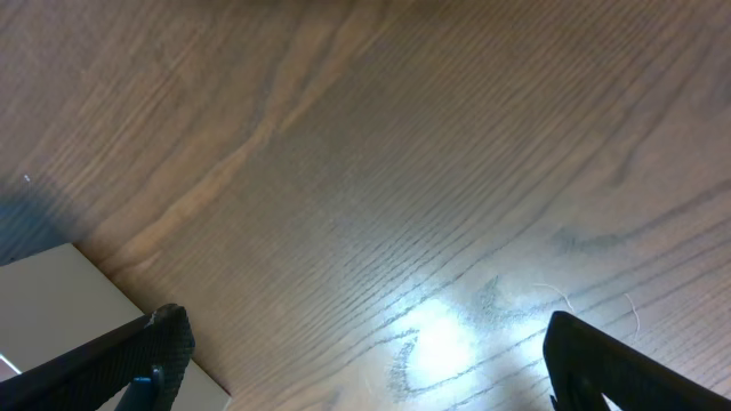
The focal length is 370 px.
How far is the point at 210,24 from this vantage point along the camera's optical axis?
0.832 ft

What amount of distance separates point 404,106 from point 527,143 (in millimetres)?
85

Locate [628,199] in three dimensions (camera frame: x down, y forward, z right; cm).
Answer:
(-0.3, 24.7, 17.9)

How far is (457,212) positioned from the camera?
262 mm

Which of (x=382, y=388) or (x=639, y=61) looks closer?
(x=639, y=61)

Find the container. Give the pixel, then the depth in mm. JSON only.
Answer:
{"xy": [46, 308], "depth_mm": 254}

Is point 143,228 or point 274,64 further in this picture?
point 143,228

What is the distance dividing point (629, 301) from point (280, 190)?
264 millimetres

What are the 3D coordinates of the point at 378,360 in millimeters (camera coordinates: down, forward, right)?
(125, 295, 13)

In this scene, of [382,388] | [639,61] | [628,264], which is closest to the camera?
[639,61]

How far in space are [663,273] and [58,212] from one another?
460mm

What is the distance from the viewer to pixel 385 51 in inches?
9.62

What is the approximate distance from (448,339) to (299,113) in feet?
0.663

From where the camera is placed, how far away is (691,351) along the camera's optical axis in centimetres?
26.4

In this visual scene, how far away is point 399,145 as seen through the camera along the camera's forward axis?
257 millimetres

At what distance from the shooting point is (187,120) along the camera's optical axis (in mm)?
270

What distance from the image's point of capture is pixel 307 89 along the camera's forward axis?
0.255m

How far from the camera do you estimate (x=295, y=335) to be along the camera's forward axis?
29.9 centimetres
